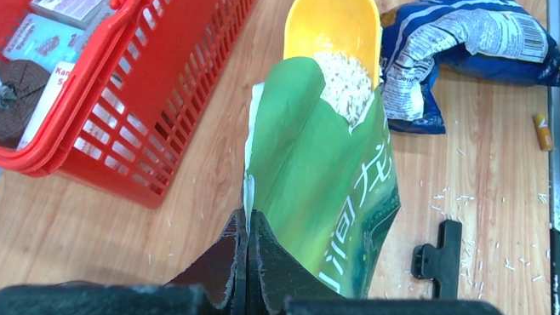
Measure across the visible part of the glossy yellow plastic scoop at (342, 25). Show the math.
True size ≈ 6.1 cm
Edge pixels: (286, 23), (381, 28)
Apparent size = sqrt((381 - 286)^2 + (28 - 23)^2) = 95 px
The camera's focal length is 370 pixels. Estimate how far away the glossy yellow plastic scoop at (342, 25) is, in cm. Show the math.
Distance from the camera = focal length * true size / apparent size = 370 * 6.1 / 95 = 23.8 cm
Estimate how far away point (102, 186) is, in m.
0.340
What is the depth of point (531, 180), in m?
0.401
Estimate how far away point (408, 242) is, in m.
0.403
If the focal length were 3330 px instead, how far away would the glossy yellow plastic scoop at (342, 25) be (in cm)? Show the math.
Distance from the camera = focal length * true size / apparent size = 3330 * 6.1 / 95 = 213.8 cm
